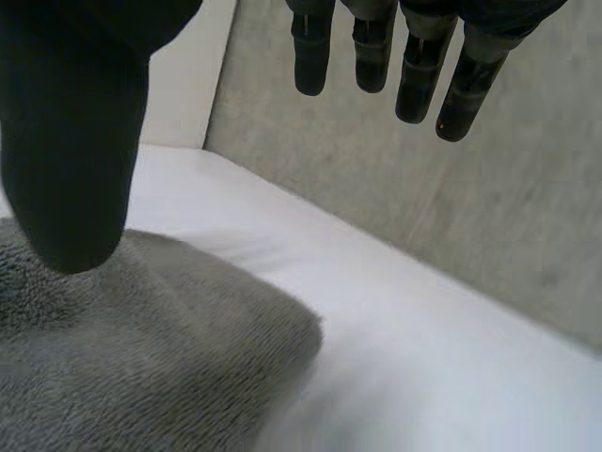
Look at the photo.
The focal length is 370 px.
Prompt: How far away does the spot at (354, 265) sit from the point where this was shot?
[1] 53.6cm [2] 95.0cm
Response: 1

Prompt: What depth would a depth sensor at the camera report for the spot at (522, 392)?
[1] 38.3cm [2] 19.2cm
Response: 1

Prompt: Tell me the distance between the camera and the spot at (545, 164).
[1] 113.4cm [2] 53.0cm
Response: 2

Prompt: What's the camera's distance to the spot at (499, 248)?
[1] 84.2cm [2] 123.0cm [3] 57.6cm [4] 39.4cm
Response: 3

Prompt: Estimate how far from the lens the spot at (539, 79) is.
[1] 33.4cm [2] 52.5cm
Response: 2

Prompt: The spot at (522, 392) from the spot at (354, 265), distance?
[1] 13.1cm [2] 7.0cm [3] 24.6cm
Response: 3

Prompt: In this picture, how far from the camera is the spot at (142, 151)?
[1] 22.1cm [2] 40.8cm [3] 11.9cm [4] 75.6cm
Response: 4

